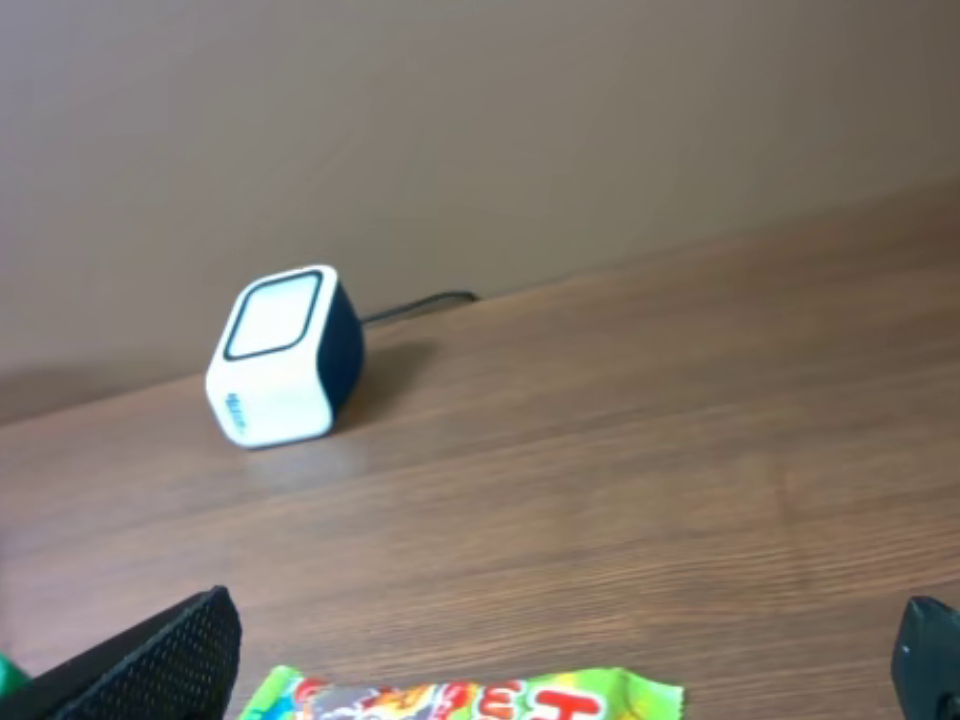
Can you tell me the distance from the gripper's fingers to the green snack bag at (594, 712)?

approx 0.163m

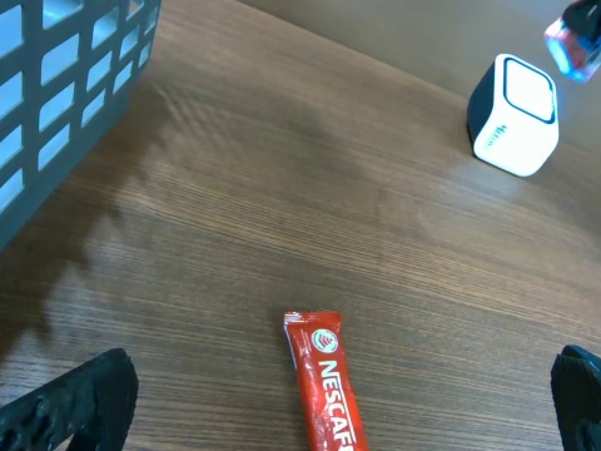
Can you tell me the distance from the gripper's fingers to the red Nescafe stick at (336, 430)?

approx 0.112m

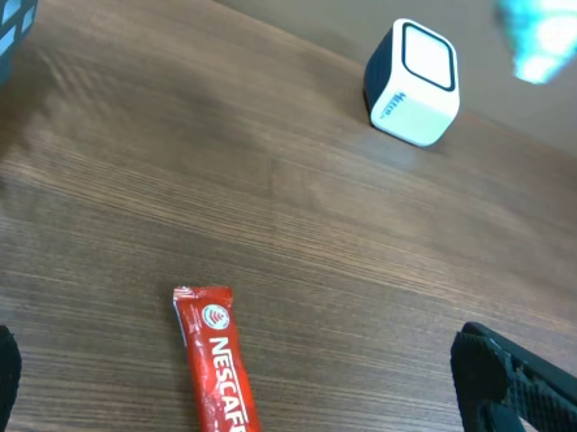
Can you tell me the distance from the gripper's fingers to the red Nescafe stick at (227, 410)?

approx 0.111m

